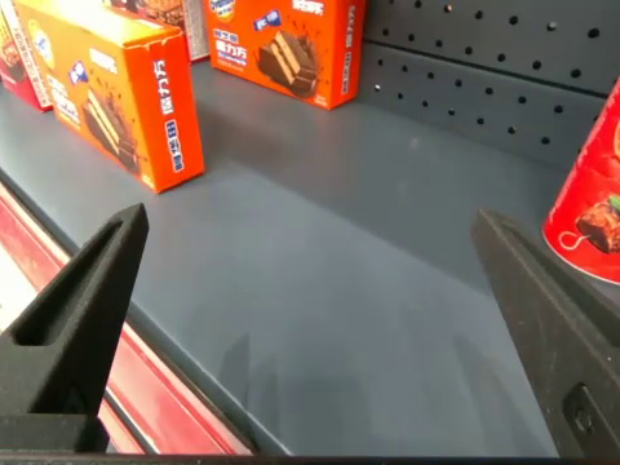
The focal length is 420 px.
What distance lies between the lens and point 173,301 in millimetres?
228

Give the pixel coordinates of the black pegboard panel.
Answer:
[478,78]

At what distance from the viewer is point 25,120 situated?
38.4 centimetres

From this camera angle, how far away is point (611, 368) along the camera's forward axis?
0.250 feet

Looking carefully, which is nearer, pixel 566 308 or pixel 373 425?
pixel 566 308

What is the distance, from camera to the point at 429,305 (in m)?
0.234

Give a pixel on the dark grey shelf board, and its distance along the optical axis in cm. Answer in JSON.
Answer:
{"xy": [310, 323], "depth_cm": 22.2}

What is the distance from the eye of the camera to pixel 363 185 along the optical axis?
309mm

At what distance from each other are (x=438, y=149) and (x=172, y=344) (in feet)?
0.830

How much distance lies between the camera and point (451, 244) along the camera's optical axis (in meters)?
0.269

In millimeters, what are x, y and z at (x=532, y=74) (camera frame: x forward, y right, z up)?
(337, 172, 123)

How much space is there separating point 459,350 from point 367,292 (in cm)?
5.5

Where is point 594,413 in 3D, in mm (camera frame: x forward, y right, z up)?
(79, 51, -33)

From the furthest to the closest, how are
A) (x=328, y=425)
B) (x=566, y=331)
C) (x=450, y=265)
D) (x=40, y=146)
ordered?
(x=40, y=146)
(x=450, y=265)
(x=328, y=425)
(x=566, y=331)

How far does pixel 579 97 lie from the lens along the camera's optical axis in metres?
0.329

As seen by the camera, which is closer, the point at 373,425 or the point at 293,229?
the point at 373,425

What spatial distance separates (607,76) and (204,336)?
331 millimetres

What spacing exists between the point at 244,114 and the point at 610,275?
0.307 metres

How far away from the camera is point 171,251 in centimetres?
25.7
